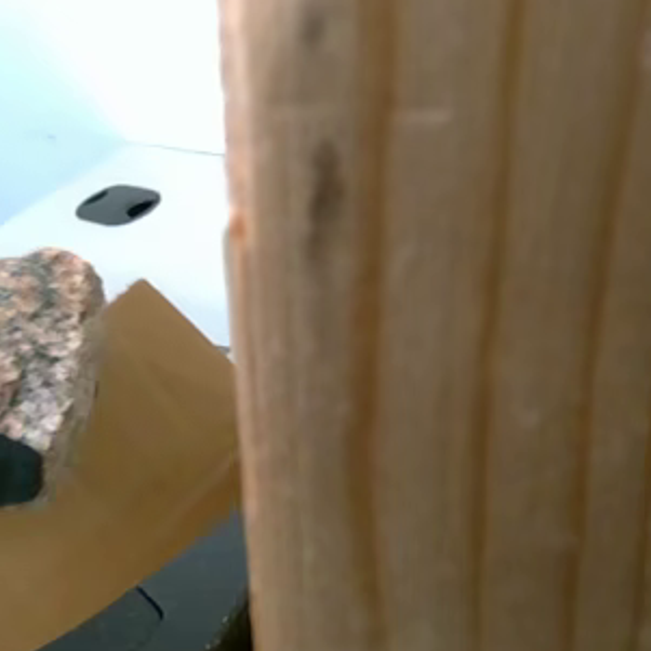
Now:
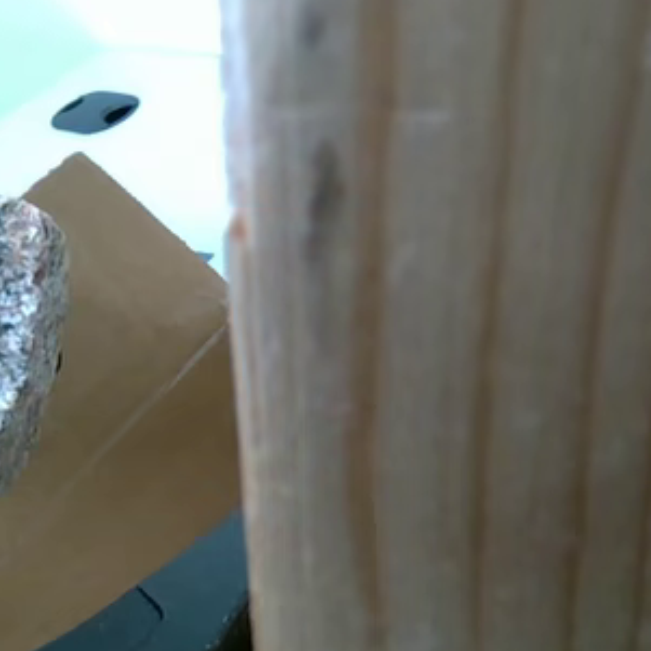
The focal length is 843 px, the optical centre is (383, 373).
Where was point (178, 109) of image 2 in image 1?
[195, 203]
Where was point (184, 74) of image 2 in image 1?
[202, 171]
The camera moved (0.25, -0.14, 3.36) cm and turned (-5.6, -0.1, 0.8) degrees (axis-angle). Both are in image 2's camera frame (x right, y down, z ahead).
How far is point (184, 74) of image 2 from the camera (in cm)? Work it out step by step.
Match in image 1: (202, 171)
Lens distortion: small
Corrected for the turn = (202, 171) rotated by (5.6, 0.1, -0.8) degrees = (195, 84)
Shift in x = 195 − 184 = 11 px
Pixels from centre = 195 − 383 = -188 px
Depth = (focal length × move right − pixels from centre × move ahead) / shift = (843 × 0.25 − (-188) × 3.36) / 11 = (210.75 − (-631.68)) / 11 = 842.43 / 11 = 76.6 cm
